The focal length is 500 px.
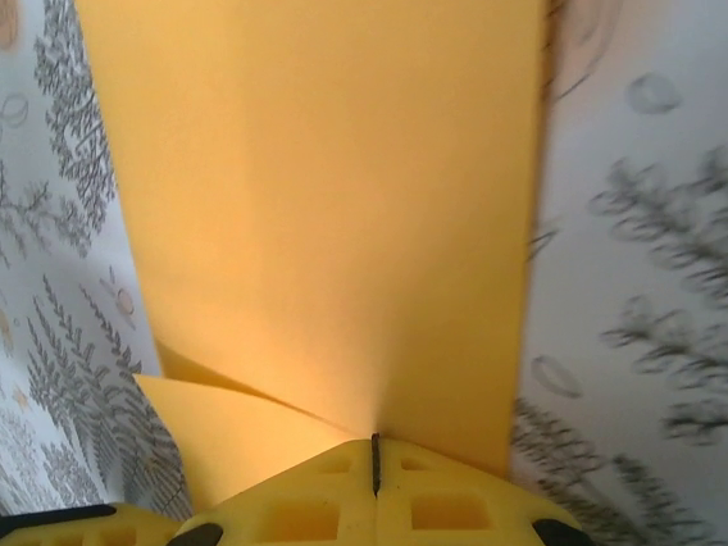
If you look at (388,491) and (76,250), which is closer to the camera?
(388,491)

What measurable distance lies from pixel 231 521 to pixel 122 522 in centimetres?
11.2

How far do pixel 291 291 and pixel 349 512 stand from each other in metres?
0.043

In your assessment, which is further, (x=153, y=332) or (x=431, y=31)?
(x=153, y=332)

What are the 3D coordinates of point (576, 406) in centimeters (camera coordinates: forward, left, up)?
(6.7, -2.9, -1.8)

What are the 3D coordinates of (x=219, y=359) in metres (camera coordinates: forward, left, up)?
(0.119, 0.034, -0.020)

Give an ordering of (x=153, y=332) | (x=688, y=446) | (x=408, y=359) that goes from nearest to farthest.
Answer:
(x=688, y=446)
(x=408, y=359)
(x=153, y=332)

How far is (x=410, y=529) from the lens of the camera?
0.199 feet

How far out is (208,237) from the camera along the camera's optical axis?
0.351ft

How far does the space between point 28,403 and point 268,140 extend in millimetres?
226

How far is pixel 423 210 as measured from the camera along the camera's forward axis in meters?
0.073

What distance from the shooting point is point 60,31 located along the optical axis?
0.394 feet

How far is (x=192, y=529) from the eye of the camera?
62mm

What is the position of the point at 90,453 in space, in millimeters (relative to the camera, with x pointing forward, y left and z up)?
(203, 112, -73)

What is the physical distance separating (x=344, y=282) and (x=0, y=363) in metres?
0.245

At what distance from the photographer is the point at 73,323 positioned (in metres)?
0.172

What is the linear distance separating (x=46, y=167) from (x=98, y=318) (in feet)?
0.156

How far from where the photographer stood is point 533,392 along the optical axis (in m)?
0.071

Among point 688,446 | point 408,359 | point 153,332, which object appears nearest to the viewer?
point 688,446

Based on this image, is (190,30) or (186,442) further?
(186,442)

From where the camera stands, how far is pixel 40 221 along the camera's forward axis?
0.536 feet

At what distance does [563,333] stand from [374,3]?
0.168ft

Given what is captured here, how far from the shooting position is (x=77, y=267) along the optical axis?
0.155 m
